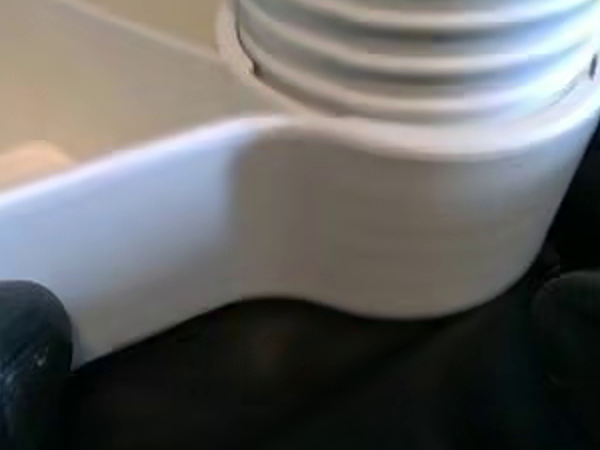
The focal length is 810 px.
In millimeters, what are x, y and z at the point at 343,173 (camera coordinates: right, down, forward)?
(5, -6, 98)

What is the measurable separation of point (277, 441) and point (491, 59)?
0.173 ft

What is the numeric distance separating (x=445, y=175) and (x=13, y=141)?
8.1 cm

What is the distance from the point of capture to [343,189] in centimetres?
10.0

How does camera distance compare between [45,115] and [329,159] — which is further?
[45,115]

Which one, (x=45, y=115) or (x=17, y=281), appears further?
(x=45, y=115)

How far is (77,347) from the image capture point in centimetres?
9.8

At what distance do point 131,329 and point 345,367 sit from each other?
0.098 feet

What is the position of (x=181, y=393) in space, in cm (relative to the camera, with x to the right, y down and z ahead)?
(-1.6, 2.3, 10.8)

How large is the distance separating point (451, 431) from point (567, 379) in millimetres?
20

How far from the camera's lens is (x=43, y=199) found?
0.288 feet

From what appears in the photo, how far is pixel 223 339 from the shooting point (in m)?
0.115

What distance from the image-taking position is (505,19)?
3.42 inches

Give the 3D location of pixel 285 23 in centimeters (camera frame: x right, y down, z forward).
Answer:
(-0.2, -2.3, 9.3)

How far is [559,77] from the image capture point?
0.097 m

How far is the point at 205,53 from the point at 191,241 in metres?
0.025

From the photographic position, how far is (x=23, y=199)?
0.087 m

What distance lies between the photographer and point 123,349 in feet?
0.338

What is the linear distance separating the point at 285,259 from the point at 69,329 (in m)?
0.036

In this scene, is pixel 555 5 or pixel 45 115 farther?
pixel 45 115

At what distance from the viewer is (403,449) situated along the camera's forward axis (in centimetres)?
10.2
